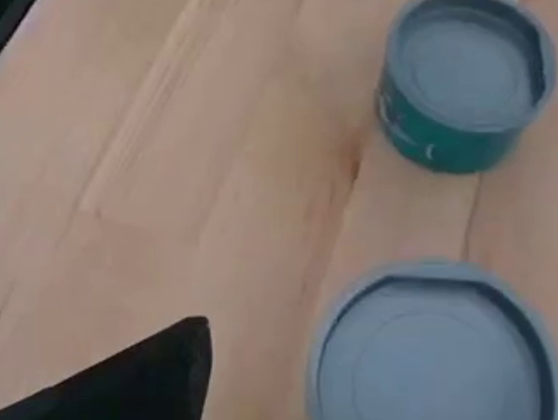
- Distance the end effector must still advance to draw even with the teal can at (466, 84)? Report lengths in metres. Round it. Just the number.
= 0.12
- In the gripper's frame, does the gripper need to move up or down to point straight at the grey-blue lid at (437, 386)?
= down
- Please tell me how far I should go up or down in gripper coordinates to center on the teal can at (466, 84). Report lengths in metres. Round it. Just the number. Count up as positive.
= 0.04
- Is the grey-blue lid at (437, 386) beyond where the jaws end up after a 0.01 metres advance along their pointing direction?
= yes
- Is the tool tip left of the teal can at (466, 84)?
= yes
